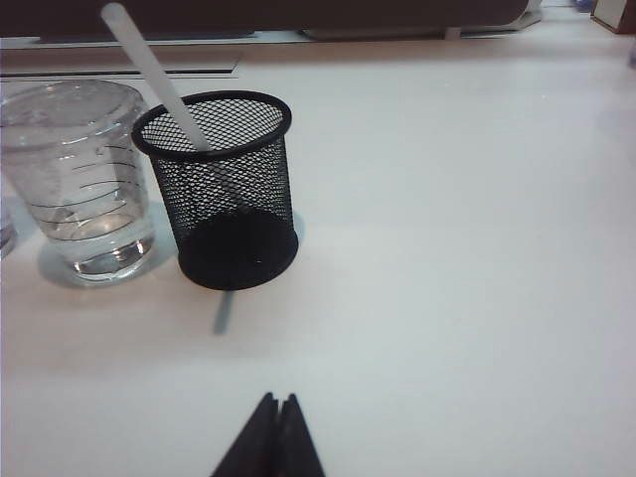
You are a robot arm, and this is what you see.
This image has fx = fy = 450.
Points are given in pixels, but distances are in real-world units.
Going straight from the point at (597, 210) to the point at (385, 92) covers 28.9 centimetres.
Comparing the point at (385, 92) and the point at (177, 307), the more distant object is the point at (385, 92).
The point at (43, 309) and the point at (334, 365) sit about 18.7 centimetres from each other.
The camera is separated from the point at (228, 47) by 72.0 centimetres.
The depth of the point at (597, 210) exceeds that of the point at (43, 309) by 6.8 centimetres.
